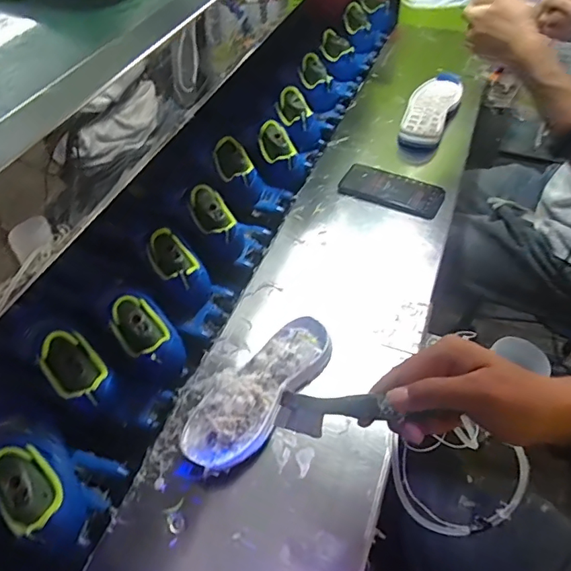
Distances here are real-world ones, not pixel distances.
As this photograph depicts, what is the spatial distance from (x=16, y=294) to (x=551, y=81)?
0.755m

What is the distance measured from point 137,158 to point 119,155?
3.9 centimetres

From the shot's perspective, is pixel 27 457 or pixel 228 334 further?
pixel 228 334

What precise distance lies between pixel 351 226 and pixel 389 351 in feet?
0.733

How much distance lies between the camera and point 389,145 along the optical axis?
86.7 cm

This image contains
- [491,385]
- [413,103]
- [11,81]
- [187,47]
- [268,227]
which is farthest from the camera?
[187,47]

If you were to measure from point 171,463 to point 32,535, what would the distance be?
138mm

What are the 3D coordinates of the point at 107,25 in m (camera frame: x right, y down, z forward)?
(-0.198, -0.288, 0.557)

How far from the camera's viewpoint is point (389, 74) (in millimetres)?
1106

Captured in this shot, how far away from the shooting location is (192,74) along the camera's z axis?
1395 mm

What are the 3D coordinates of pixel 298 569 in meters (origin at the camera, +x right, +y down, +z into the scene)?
(0.012, 0.258, 0.458)

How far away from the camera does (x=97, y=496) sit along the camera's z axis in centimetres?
54.3

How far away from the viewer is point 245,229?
805 millimetres

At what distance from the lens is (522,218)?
92.3 cm

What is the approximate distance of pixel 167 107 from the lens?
3.787ft

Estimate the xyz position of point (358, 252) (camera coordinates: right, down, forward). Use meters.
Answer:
(0.106, -0.048, 0.732)

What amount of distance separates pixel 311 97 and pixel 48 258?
592 mm

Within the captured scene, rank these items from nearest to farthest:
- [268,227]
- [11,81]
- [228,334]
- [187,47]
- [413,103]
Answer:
[11,81] < [228,334] < [268,227] < [413,103] < [187,47]

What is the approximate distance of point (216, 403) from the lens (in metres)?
0.525

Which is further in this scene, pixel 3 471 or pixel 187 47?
pixel 187 47

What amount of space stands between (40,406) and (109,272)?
239 millimetres

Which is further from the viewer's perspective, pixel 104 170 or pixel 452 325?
pixel 452 325

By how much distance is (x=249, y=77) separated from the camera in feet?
3.354
